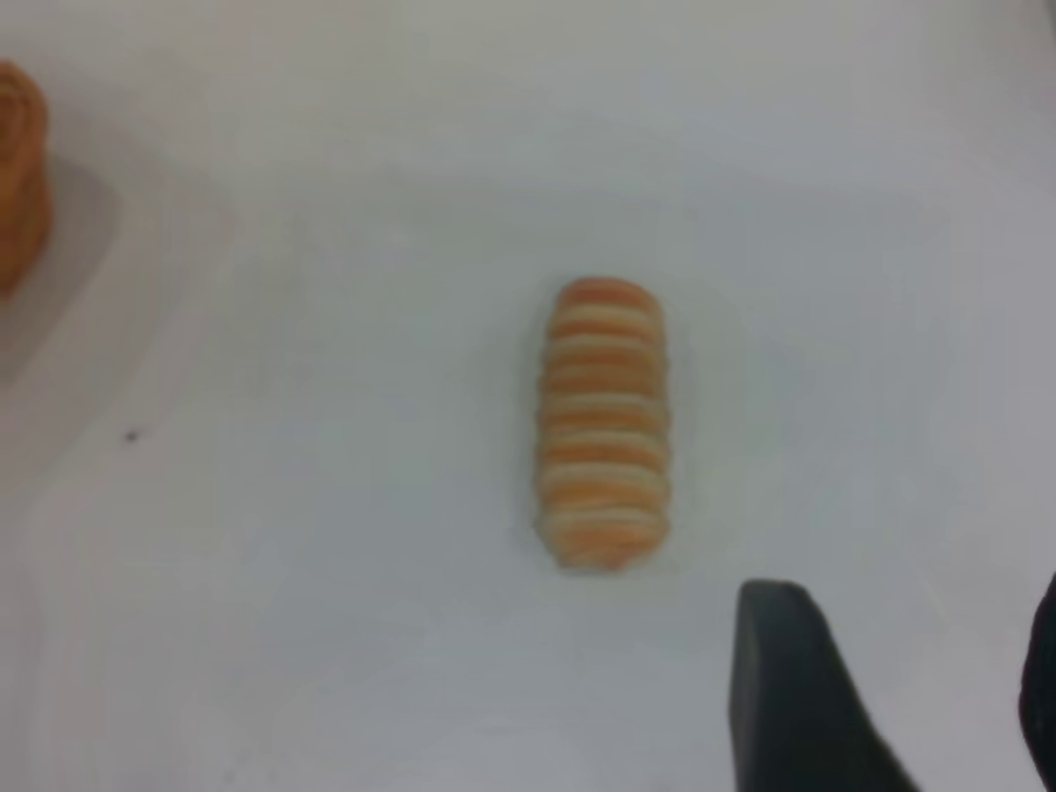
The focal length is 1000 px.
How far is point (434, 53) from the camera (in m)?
0.601
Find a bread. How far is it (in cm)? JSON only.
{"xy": [604, 421], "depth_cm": 46.2}
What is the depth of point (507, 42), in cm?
60.6
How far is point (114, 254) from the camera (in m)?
0.542
